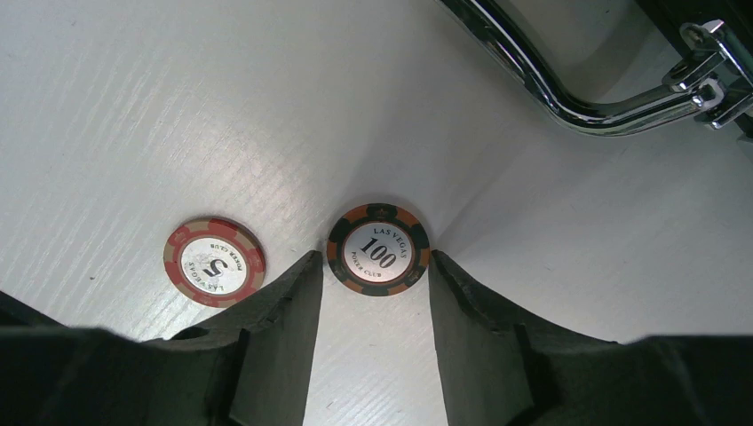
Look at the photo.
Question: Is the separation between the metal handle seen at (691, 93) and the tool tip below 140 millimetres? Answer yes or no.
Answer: Yes.

